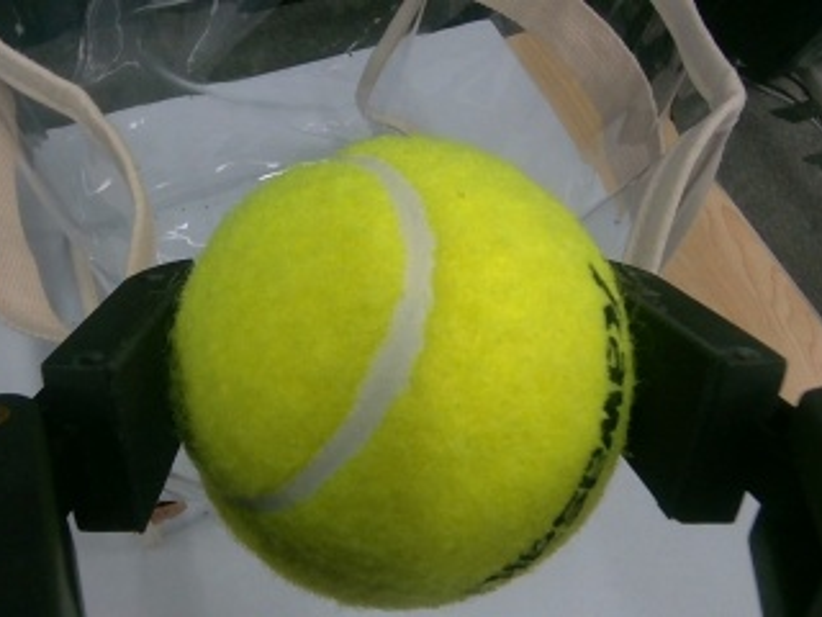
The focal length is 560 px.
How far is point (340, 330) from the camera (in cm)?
6.4
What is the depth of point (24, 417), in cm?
6.9
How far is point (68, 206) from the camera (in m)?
0.363
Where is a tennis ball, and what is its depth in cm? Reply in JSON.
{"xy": [404, 371], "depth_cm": 6.2}
